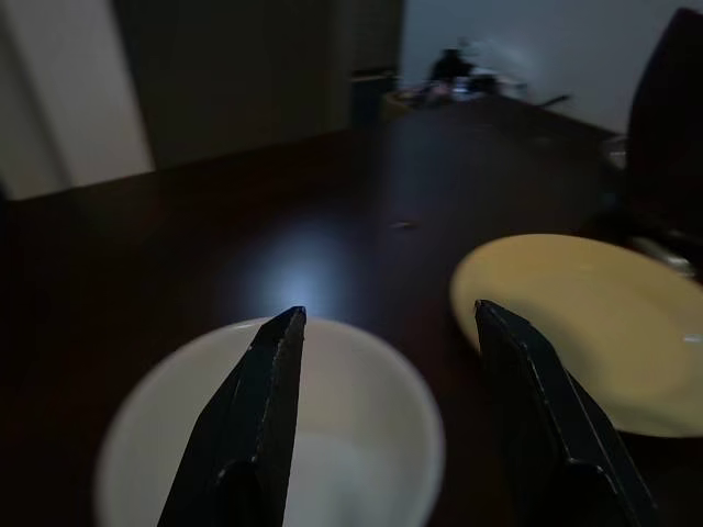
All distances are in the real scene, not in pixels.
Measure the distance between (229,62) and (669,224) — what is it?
0.778 metres

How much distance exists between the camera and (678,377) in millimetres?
289

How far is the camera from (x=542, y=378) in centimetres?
7.7

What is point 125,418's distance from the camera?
21.3 centimetres

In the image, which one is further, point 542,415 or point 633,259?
point 633,259

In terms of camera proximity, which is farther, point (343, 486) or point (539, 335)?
point (343, 486)

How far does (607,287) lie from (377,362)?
0.240 m

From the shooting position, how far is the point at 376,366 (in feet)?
0.801

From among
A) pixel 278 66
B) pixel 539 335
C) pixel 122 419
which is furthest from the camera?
pixel 278 66

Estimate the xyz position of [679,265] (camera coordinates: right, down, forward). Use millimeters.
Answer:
(277, 2, 380)

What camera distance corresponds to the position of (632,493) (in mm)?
61

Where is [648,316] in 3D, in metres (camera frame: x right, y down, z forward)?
(0.225, 0.042, 0.341)

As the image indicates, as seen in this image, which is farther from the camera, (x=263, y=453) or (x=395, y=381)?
(x=395, y=381)

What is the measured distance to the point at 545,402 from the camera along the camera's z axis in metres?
0.073

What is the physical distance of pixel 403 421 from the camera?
223 millimetres

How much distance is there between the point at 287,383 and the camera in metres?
0.089

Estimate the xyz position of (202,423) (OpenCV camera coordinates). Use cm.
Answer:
(-2.5, 2.7, 7.4)

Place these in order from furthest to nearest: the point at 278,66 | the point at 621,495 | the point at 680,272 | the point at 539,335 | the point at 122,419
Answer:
the point at 278,66 > the point at 680,272 > the point at 122,419 > the point at 539,335 > the point at 621,495

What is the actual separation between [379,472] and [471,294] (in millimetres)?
170

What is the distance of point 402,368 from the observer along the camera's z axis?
23.8 centimetres

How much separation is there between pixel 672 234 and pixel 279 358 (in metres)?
0.451
